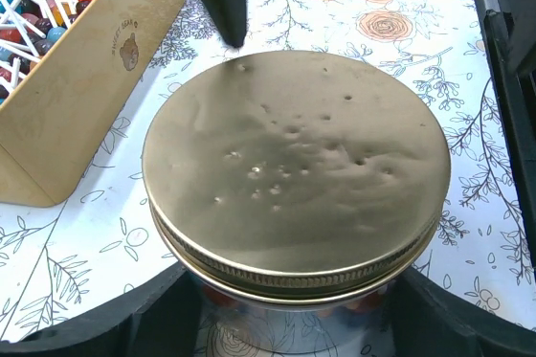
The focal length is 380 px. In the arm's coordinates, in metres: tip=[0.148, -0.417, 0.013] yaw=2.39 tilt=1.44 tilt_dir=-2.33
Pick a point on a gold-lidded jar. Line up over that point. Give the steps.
Gold-lidded jar: at (297, 167)
Spot straight below the gripper: (295, 266)
Offset right in the image ≈ -0.001 m
Offset up in the image ≈ -0.002 m
Image right, in the arm's axes = (cos(yaw), sin(yaw)) = (cos(2.39), sin(2.39)) = (-0.731, 0.683)
Image up, in the arm's axes = (-sin(yaw), cos(yaw)) = (-0.683, -0.731)
Move = offset right * image right + offset up * image up = -0.001 * (-0.731, 0.683) + (-0.002) * (-0.683, -0.731) = (0.002, 0.001) m
Target = tip + move = (0.148, -0.417) + (0.002, 0.001) = (0.150, -0.416) m
Length of the move = sqrt(0.002^2 + 0.001^2) = 0.002 m
Already lined up (within 0.02 m)? 0.002 < 0.02, so yes
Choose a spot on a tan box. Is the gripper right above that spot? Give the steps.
Tan box: at (58, 116)
Spot straight below the gripper: (295, 266)
Offset right in the image ≈ -0.101 m
Offset up in the image ≈ 0.057 m
Image right, in the arm's axes = (cos(yaw), sin(yaw)) = (cos(2.39), sin(2.39)) = (-0.731, 0.683)
Image up, in the arm's axes = (-sin(yaw), cos(yaw)) = (-0.683, -0.731)
Move = offset right * image right + offset up * image up = -0.101 * (-0.731, 0.683) + 0.057 * (-0.683, -0.731) = (0.035, -0.111) m
Target = tip + move = (0.148, -0.417) + (0.035, -0.111) = (0.183, -0.528) m
Length of the move = sqrt(0.035^2 + (-0.111)^2) = 0.116 m
Lined up (within 0.02 m)? 0.116 >= 0.02, so no
